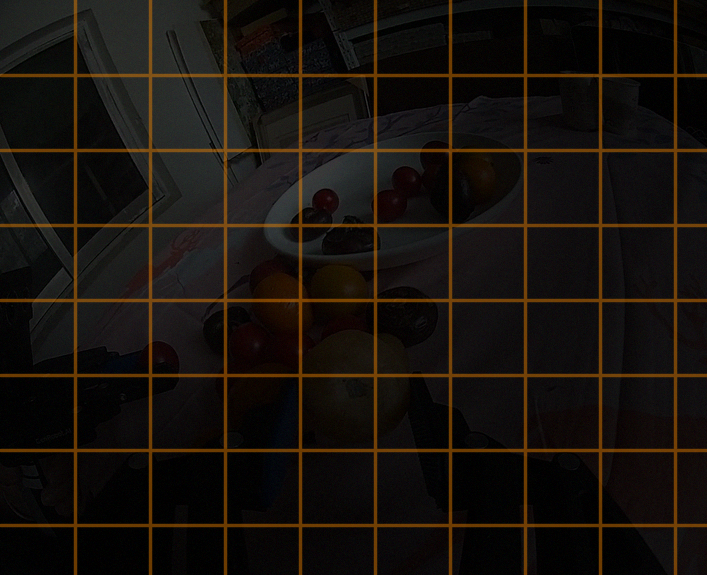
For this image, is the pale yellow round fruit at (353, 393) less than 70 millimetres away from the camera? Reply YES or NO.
NO
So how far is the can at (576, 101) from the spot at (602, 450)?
462 millimetres
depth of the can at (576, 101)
316 millimetres
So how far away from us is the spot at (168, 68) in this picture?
1056 millimetres
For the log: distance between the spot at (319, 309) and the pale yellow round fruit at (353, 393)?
104 millimetres
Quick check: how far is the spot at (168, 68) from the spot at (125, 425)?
1601 millimetres
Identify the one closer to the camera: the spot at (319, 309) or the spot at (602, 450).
the spot at (602, 450)
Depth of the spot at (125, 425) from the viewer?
200 millimetres
